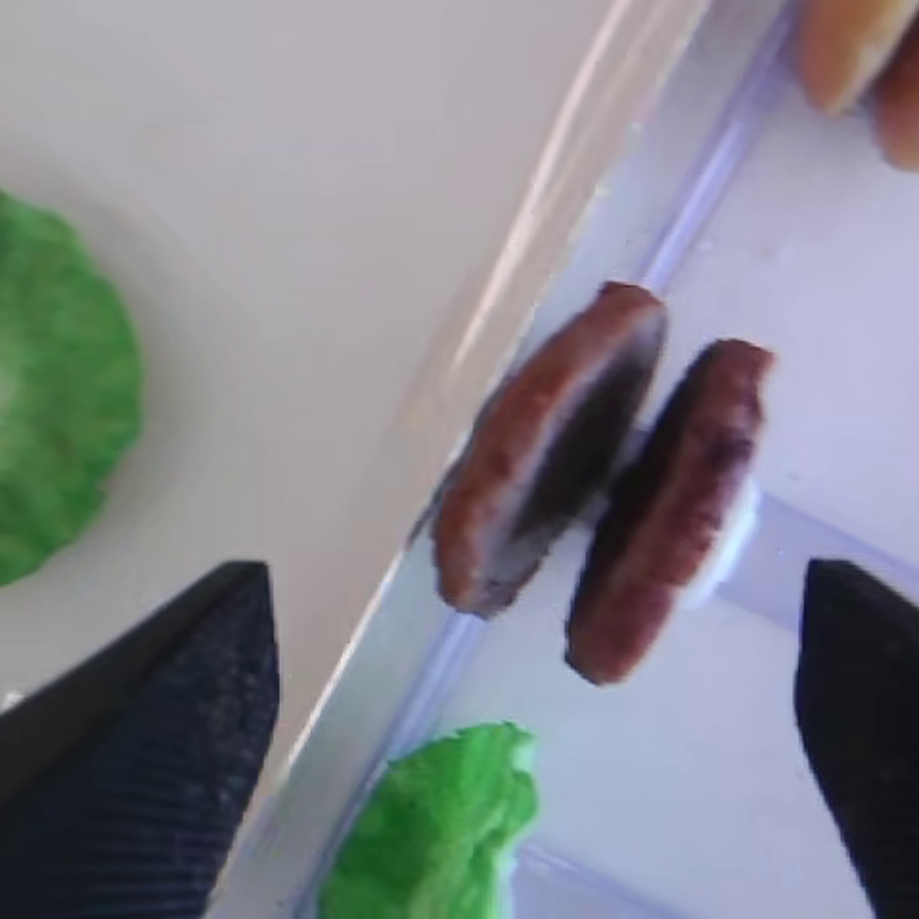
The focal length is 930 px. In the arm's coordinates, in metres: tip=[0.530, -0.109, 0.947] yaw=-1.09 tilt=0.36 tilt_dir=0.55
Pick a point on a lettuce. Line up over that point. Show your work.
Lettuce: at (429, 847)
Where the gripper would land: (545, 531)
Offset right in the picture ≈ -0.032 m
Offset up in the picture ≈ -0.091 m
Picture right, in the arm's axes = (cos(yaw), sin(yaw)) = (cos(-1.09), sin(-1.09)) = (0.462, -0.887)
Picture up, in the arm's axes = (-sin(yaw), cos(yaw)) = (0.887, 0.462)
Move = offset right · picture right + offset up · picture up = -0.032 · (0.462, -0.887) + (-0.091) · (0.887, 0.462) = (-0.096, -0.014) m
Target = tip + move = (0.530, -0.109) + (-0.096, -0.014) = (0.434, -0.123) m
Distance to move = √((-0.096)² + (-0.014)²) = 0.097 m
Already lined up (within 0.02 m)? 0.097 ≥ 0.02, so no
